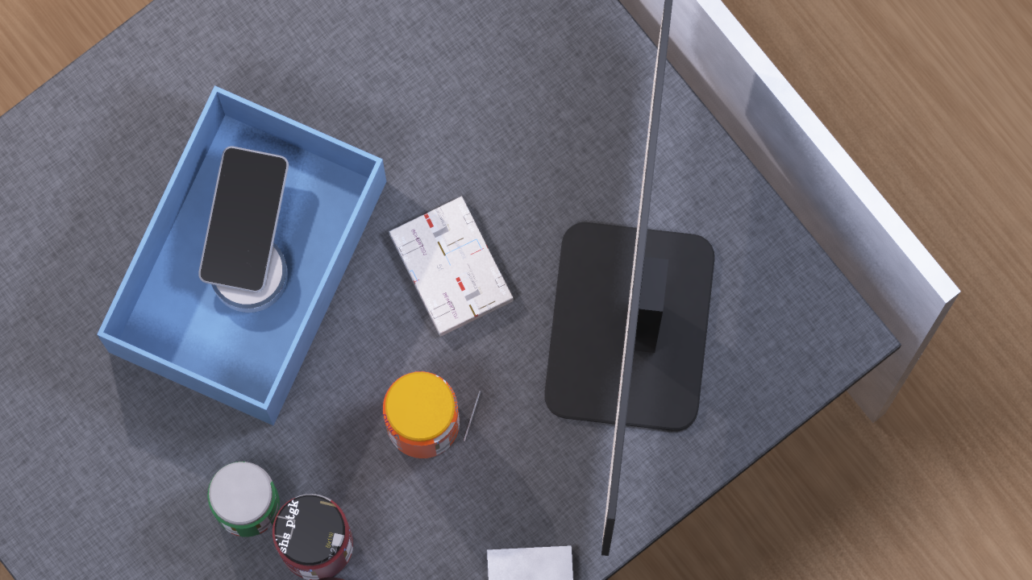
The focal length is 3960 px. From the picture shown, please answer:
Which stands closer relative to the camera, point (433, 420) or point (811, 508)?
point (433, 420)

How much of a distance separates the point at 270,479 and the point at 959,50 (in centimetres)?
129.9

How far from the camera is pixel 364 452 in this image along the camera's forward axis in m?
4.345

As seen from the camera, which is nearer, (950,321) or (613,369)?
(613,369)

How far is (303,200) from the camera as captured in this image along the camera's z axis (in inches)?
172.88

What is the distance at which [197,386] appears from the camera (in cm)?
430.4

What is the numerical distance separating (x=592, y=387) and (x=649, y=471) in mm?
111

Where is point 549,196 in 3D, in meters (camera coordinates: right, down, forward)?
(0.037, -0.103, 4.394)

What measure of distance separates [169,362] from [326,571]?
0.280 m

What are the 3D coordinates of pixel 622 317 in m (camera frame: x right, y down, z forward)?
(0.118, 0.031, 4.360)

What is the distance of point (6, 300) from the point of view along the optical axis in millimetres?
4376

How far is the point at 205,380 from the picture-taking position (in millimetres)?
4238

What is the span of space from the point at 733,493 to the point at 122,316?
3.303 ft

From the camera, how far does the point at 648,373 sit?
434.9cm

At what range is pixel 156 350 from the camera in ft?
14.313

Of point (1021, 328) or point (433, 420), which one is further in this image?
point (1021, 328)

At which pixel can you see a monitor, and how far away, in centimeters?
[605,316], 436.0 centimeters

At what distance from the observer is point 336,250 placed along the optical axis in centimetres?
426.2
